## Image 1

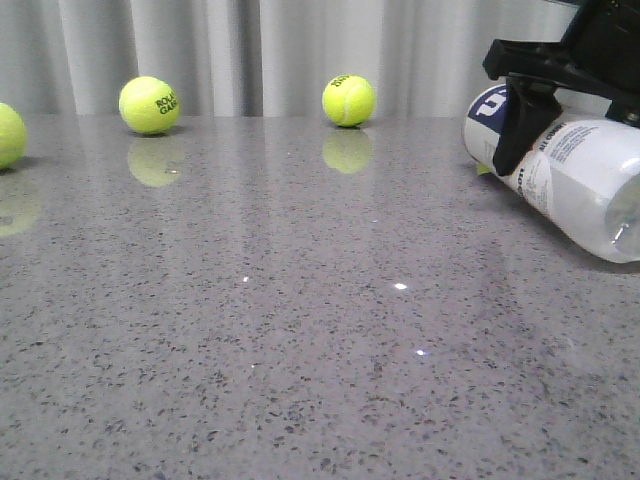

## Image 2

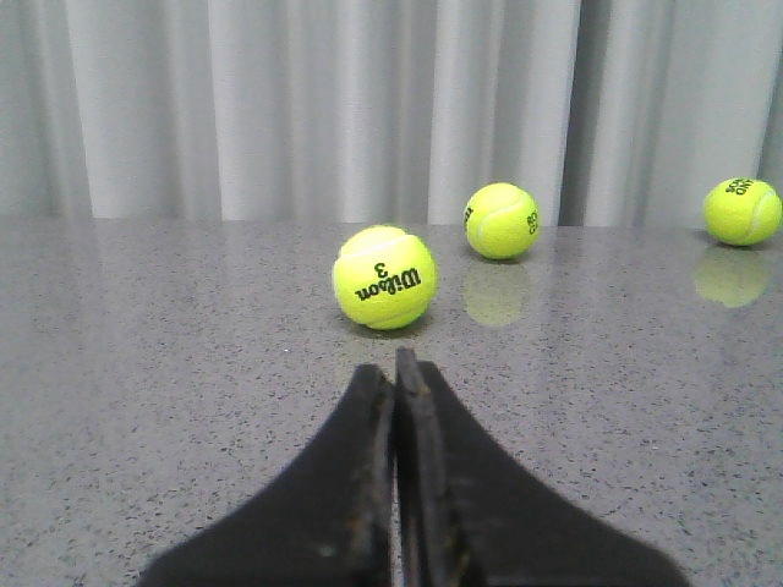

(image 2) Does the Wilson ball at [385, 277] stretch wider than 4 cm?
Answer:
Yes
